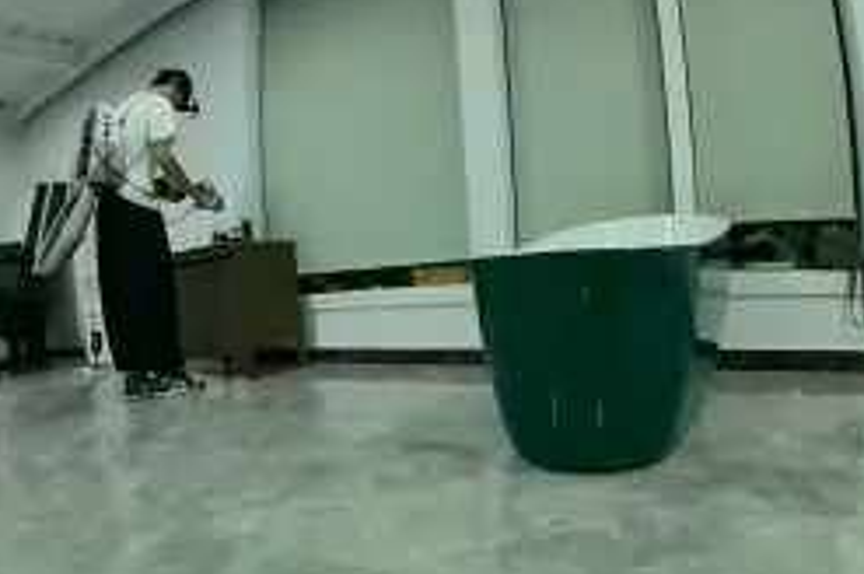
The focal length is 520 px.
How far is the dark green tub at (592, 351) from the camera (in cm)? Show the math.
Actual size ≈ 47.0 cm
Opposite edges: (487, 358), (696, 336)
Size in pixels = √((696 − 487)² + (358 − 336)²) = 210 px
Depth = focal length × actual size / size in pixels = 520 × 47.0 / 210 = 116.4 cm
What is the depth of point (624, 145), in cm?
240.9
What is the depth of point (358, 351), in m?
3.047
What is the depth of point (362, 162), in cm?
300.7
